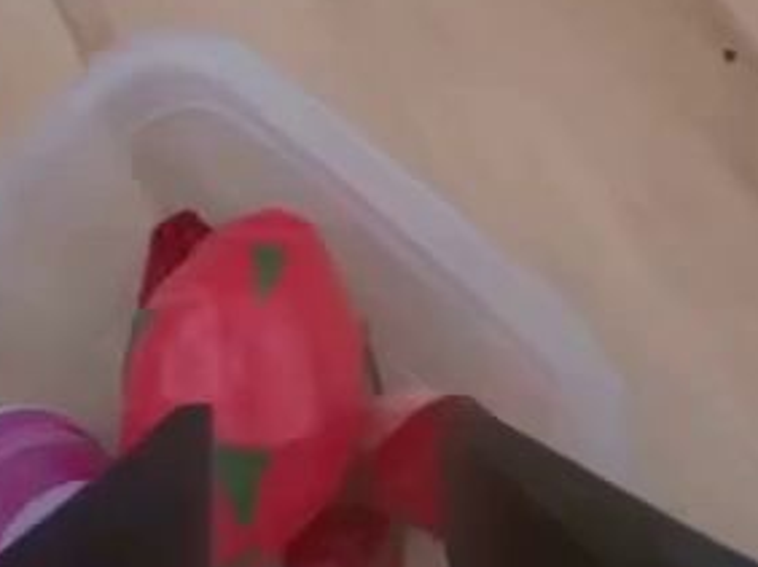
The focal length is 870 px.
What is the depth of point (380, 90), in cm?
20.9
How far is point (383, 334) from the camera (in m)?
0.196
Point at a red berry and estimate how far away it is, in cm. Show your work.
Position in the image: (348, 549)
Edges: (286, 565), (401, 565)
Apparent size = 401 - 286 = 115 px
Physical size ≈ 2.4 cm
Depth = focal length * physical size / apparent size = 870 * 2.4 / 115 = 18.2 cm
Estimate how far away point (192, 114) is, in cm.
21.8
